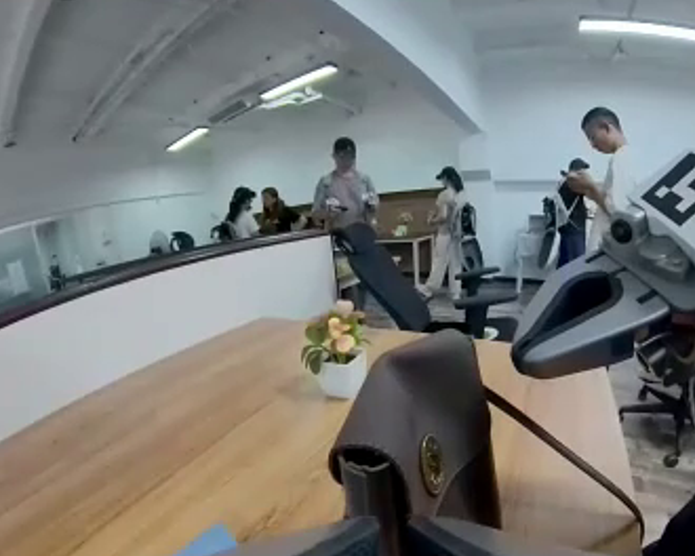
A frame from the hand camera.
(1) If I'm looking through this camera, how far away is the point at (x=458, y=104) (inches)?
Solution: approx. 120.6 inches
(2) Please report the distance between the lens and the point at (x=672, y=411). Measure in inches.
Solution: approx. 41.1 inches
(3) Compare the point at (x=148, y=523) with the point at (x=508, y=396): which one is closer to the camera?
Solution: the point at (x=148, y=523)
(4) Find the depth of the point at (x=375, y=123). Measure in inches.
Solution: approx. 198.6 inches
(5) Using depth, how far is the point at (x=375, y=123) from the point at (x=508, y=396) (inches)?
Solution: approx. 209.6 inches
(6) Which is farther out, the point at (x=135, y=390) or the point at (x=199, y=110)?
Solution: the point at (x=199, y=110)
